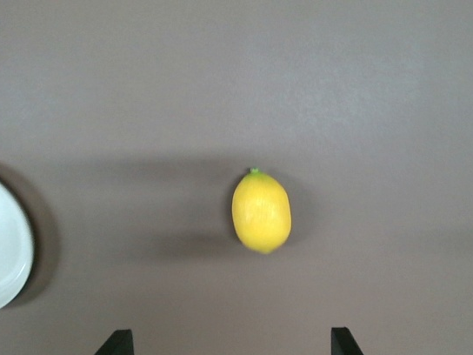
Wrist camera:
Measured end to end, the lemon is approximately 8.8 cm.
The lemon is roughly 6.2 cm across.
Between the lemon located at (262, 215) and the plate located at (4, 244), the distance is 32.4 cm.
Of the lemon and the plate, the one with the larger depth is the plate.
